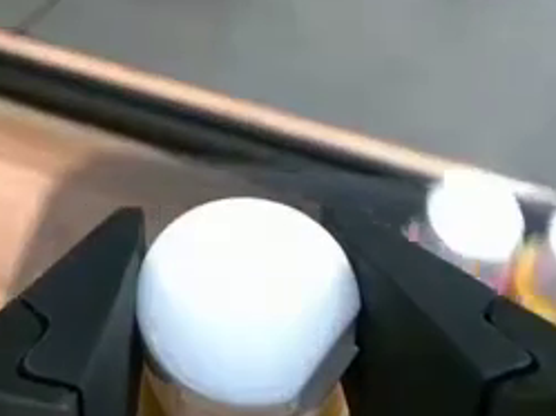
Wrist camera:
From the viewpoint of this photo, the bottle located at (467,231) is 207 millimeters away.
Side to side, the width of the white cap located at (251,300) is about 26 millimeters.
